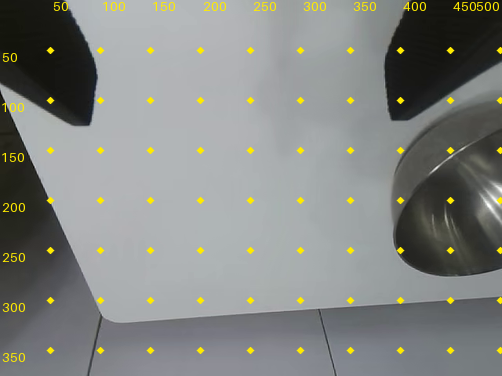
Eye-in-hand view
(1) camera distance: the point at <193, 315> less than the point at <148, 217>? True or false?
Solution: False
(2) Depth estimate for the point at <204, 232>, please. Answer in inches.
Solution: Roughly 17.9 inches
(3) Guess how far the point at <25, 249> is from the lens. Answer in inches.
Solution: Roughly 27.8 inches
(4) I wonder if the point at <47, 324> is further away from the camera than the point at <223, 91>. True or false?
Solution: True
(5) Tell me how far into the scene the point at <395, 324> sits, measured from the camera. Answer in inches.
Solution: Roughly 22.7 inches
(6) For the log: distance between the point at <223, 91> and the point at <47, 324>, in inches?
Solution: Roughly 18.1 inches
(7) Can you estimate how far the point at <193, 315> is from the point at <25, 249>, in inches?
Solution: Roughly 13.9 inches
